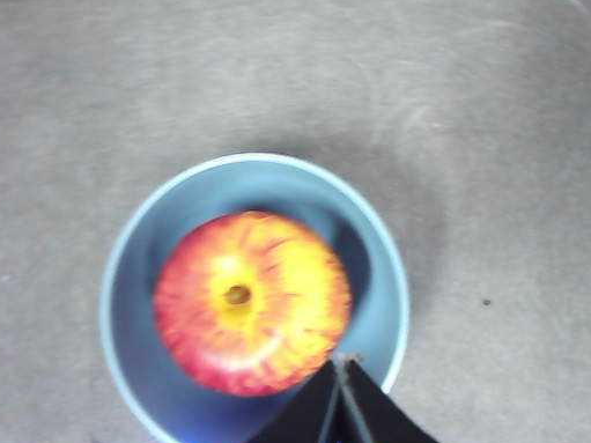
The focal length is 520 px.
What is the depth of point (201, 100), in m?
0.262
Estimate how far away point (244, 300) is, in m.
0.192
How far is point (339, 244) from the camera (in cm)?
24.5
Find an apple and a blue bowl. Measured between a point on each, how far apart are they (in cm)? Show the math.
Apple: at (252, 294), depth ≈ 19.1 cm
Blue bowl: at (200, 421), depth ≈ 21.3 cm
Offset across the image ≈ 5.8 cm
Depth offset = 21.3 - 19.1 = 2.2 cm
Total distance = √(offset across the image² + depth offset²) = √(5.8² + 2.2²) = 6.2 cm
